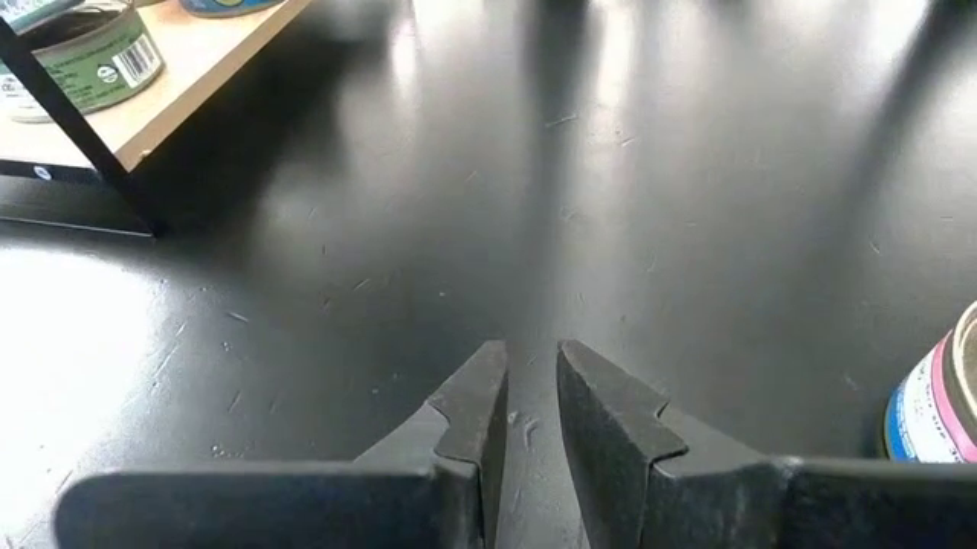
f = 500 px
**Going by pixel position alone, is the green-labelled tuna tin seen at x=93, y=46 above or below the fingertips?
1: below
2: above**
2

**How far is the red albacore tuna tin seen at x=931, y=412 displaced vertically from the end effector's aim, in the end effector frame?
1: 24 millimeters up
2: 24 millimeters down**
2

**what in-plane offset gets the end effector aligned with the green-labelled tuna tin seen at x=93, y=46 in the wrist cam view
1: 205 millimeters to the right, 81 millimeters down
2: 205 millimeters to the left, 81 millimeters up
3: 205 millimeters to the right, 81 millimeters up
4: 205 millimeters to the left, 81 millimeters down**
2

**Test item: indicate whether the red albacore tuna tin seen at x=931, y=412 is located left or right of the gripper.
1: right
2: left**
1

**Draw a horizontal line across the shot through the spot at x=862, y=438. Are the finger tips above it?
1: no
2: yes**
2

